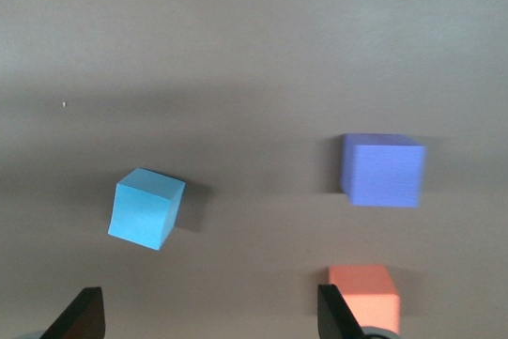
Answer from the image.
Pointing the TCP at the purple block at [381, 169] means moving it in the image up.
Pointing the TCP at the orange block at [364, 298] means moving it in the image down.
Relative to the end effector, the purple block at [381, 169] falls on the right.
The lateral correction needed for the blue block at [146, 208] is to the left.
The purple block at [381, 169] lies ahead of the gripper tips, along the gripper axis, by 18 centimetres.
